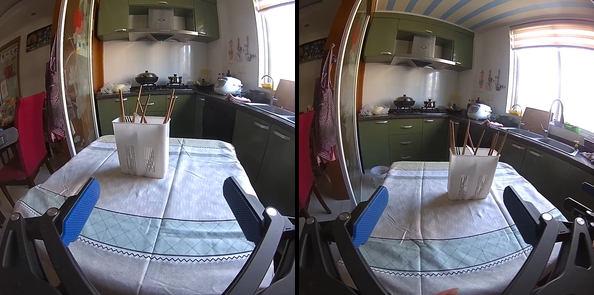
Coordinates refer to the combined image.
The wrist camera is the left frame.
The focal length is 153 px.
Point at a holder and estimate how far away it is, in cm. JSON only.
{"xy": [142, 145], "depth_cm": 37.6}
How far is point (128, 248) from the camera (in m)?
0.214
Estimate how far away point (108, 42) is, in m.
1.922
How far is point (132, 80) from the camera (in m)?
2.200
